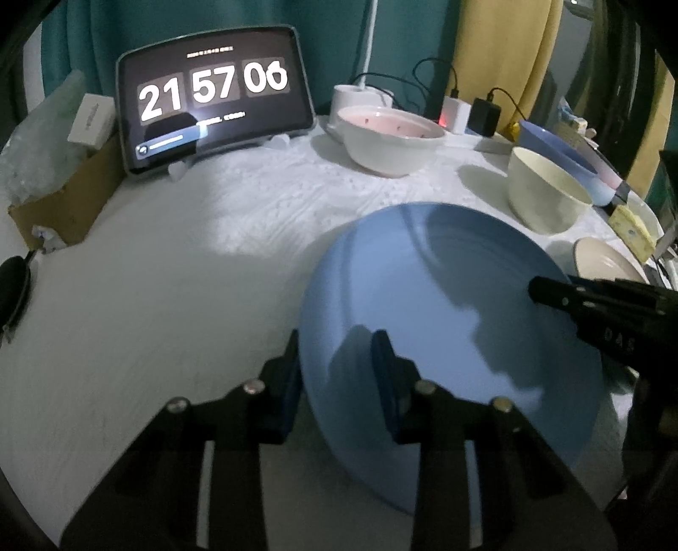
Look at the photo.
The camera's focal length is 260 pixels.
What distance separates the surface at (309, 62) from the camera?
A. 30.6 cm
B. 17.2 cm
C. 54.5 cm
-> A
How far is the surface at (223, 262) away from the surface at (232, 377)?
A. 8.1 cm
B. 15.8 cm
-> A
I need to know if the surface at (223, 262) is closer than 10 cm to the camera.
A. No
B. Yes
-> A
